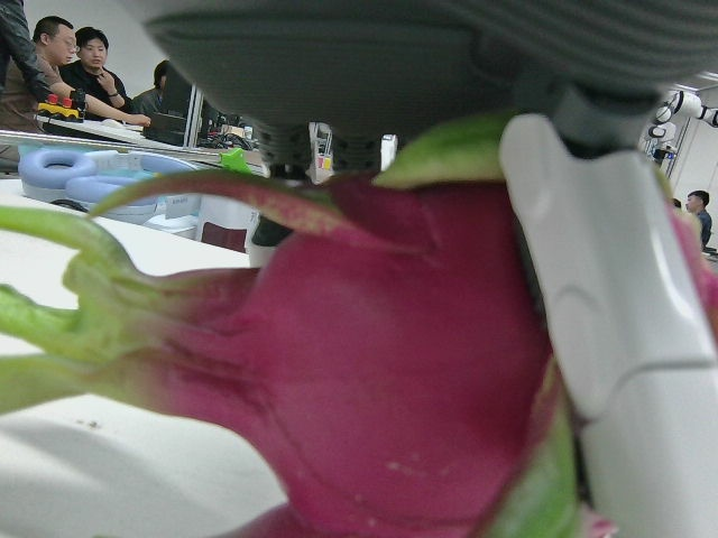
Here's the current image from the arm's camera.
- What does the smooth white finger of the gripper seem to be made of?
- It seems to be made of hard, glossy plastic.
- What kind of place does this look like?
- An indoor robotics lab or office
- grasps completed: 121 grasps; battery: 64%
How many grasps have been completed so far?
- 121 grasps have been completed.
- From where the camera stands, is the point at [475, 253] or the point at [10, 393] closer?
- the point at [475, 253]
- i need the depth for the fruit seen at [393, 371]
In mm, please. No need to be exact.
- ~97 mm
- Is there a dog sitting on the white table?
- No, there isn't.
